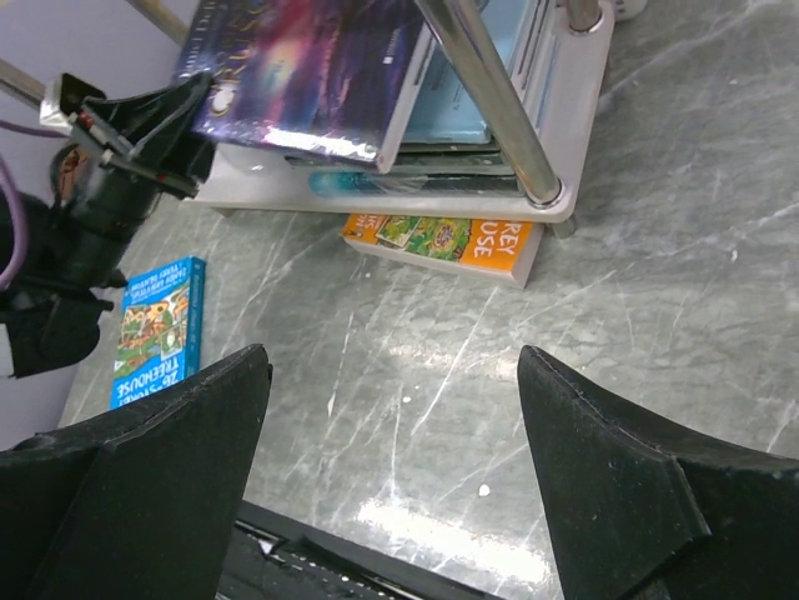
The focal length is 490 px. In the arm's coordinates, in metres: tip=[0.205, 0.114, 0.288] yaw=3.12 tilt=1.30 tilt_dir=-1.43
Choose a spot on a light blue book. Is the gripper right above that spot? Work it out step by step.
Light blue book: pixel (445, 118)
Where the gripper would land: (587, 438)
Gap right in the picture ~ -0.034 m
Gap up in the picture ~ 0.195 m
Picture right, in the arm's axes = (cos(yaw), sin(yaw)) = (cos(3.12), sin(3.12)) = (-1.000, 0.022)
Picture up, in the arm's axes = (-sin(yaw), cos(yaw)) = (-0.022, -1.000)
Move = gap right * picture right + gap up * picture up = -0.034 * (-1.000, 0.022) + 0.195 * (-0.022, -1.000) = (0.030, -0.196) m
Goal = tip + move = (0.205, 0.114) + (0.030, -0.196) = (0.235, -0.082) m
Distance to move = sqrt(0.030**2 + (-0.196)**2) = 0.198 m
Lined up (within 0.02 m)? 0.198 >= 0.02, so no
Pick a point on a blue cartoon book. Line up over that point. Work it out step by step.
Blue cartoon book: pixel (317, 78)
Where the gripper would land: (587, 438)
Gap right in the picture ~ -0.103 m
Gap up in the picture ~ 0.219 m
Picture right, in the arm's axes = (cos(yaw), sin(yaw)) = (cos(3.12), sin(3.12)) = (-1.000, 0.022)
Picture up, in the arm's axes = (-sin(yaw), cos(yaw)) = (-0.022, -1.000)
Move = gap right * picture right + gap up * picture up = -0.103 * (-1.000, 0.022) + 0.219 * (-0.022, -1.000) = (0.098, -0.221) m
Goal = tip + move = (0.205, 0.114) + (0.098, -0.221) = (0.303, -0.107) m
Distance to move = sqrt(0.098**2 + (-0.221)**2) = 0.242 m
Already lined up (within 0.02 m)? 0.242 >= 0.02, so no
